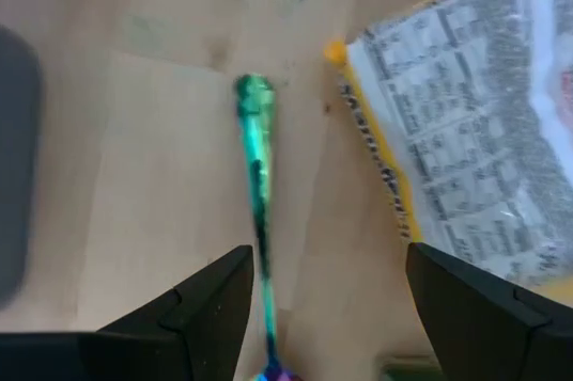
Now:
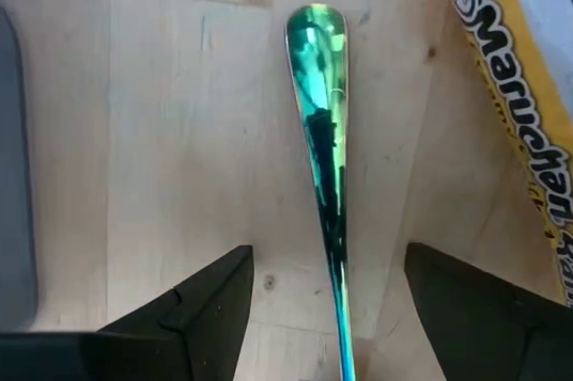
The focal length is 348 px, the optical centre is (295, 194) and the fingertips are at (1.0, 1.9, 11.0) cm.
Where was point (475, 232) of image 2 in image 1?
[355, 230]
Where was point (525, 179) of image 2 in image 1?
[384, 190]
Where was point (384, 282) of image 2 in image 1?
[297, 266]
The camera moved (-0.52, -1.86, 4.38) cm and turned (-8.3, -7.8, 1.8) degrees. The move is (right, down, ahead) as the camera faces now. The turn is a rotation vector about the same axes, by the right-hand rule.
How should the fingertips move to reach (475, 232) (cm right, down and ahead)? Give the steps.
Same point in image 1: (355, 230)
Lens distortion: small
Without the rotation = (355, 230) rotated by (8.3, 7.8, -1.8) degrees = (405, 177)
Disparity in x = 405 - 475 = -70 px
Pixels from centre = 405 - 295 = 110 px
Depth = (focal length · move right - pixels from centre · move ahead) / disparity = (348 · (-0.52) - 110 · 4.38) / (-70) = (-180.96 - 481.8) / (-70) = -662.76 / (-70) = 9.5 cm
Right of the camera = (x - centre x) · depth / focal length = (475 - 295) · 9.5 / 348 = 4.9 cm
Down from the camera = (y - centre y) · depth / focal length = (232 - 194) · 9.5 / 348 = 1.0 cm
Offset = (right, down, depth) - fingertips = (4.9, 1.0, 9.5) - (1.0, 1.9, 11.0) = (3.9, -0.9, -1.5) cm
Between the fingers? maybe
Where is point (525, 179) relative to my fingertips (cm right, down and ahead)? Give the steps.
Same point in image 1: (384, 190)
Lens distortion: small
Without the rotation = (384, 190) rotated by (8.3, 7.8, -1.8) degrees = (437, 134)
Disparity in x = 437 - 525 = -88 px
Pixels from centre = 437 - 295 = 142 px
Depth = (focal length · move right - pixels from centre · move ahead) / disparity = (348 · (-0.52) - 142 · 4.38) / (-88) = (-180.96 - 621.96) / (-88) = -802.92 / (-88) = 9.1 cm
Right of the camera = (x - centre x) · depth / focal length = (525 - 295) · 9.1 / 348 = 6.0 cm
Down from the camera = (y - centre y) · depth / focal length = (179 - 194) · 9.1 / 348 = -0.4 cm
Offset = (right, down, depth) - fingertips = (6.0, -0.4, 9.1) - (1.0, 1.9, 11.0) = (5.0, -2.3, -1.9) cm
Between the fingers? no
